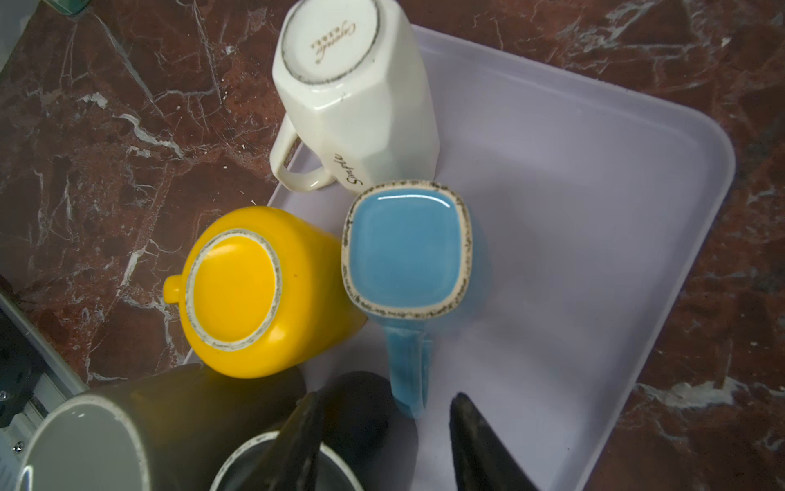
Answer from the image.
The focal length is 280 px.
### In a y-up frame laid over the photo, is the y component of the offset vector from the base-up grey mug at pixel 151,433 toward the white mug at pixel 350,79 positive or negative?
Positive.

### If the wrist camera were aimed at the white mug at pixel 350,79, which way should it pan to aim at the base-up grey mug at pixel 151,433, right or left?
Left.

### If this image were rotated 180 degrees, on which side of the base-up grey mug at pixel 151,433 would the white mug at pixel 350,79 be, left or right?
Left.

